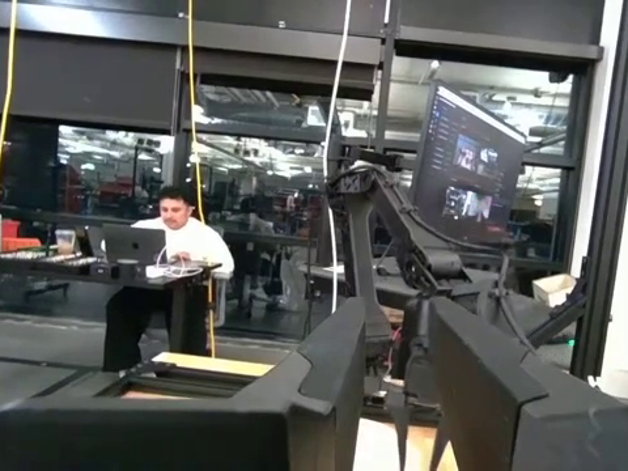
Tell me how far into the scene the point at column 115, row 352 sits, measured from the camera. Answer in cm.
=> Maybe 258 centimeters.
Which sits closer to the camera, the point at column 540, row 238 or the desk at column 191, row 274, in this frame?
=> the desk at column 191, row 274
Estimate the distance from the camera to the point at column 93, row 22. Answer in cm.
=> The point at column 93, row 22 sits about 328 centimeters away.
